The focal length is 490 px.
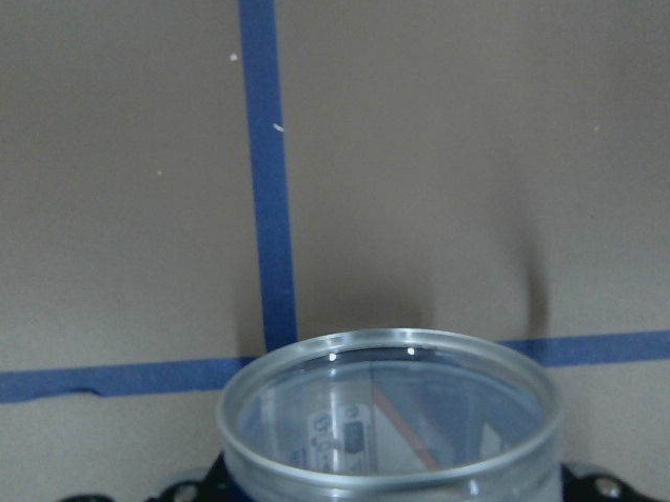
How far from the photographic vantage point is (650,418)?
0.162 meters

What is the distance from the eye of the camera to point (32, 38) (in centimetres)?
13.6

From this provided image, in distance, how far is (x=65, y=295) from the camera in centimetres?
14.5

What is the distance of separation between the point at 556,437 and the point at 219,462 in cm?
10.3

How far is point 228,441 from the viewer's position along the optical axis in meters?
0.131

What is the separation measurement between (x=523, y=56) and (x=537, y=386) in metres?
0.102

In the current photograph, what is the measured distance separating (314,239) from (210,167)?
0.037 meters

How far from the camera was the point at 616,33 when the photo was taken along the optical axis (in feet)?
0.482

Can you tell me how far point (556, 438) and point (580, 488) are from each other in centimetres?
5.3

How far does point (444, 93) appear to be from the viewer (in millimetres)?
146

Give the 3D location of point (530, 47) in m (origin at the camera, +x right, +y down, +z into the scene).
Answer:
(0.058, -0.061, 0.146)

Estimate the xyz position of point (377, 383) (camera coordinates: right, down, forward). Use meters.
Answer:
(0.014, 0.042, 0.155)

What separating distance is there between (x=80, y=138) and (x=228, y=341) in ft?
0.239

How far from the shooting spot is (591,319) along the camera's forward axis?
157 millimetres

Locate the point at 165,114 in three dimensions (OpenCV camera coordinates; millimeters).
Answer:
(-49, -39, 141)

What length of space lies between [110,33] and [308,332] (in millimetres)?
103

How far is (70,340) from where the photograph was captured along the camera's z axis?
147mm

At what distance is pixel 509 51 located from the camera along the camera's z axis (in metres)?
0.146
